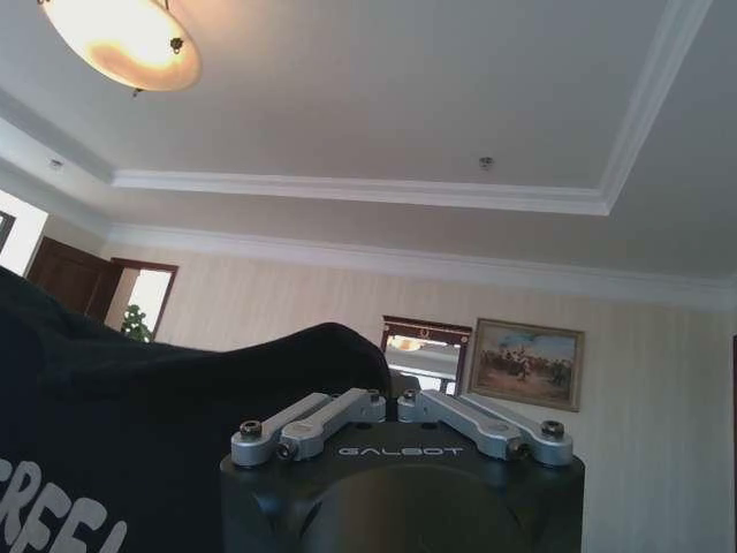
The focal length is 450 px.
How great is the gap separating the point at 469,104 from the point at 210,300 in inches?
127.53

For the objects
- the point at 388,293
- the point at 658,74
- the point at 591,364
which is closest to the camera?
the point at 658,74

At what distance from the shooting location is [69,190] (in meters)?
4.242

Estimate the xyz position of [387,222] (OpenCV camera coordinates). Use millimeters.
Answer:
(189, -435, 3503)

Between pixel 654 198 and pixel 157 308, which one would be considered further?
pixel 157 308

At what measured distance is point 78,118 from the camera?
3.086 meters

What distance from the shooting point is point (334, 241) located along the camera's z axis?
4168 mm

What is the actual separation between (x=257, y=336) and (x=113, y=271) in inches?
80.01

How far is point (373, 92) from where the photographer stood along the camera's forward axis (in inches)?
89.20

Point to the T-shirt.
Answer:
(128, 416)

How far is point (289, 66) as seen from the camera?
7.205 feet

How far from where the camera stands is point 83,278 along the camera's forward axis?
4636 mm

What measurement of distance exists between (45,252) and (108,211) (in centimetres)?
71.6

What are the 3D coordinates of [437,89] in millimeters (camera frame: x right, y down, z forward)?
(353, -907, 2151)

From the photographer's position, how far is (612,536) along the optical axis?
299.7 centimetres

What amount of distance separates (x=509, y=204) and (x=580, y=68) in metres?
1.088

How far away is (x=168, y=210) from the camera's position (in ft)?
13.897

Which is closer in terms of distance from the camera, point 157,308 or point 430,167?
point 430,167
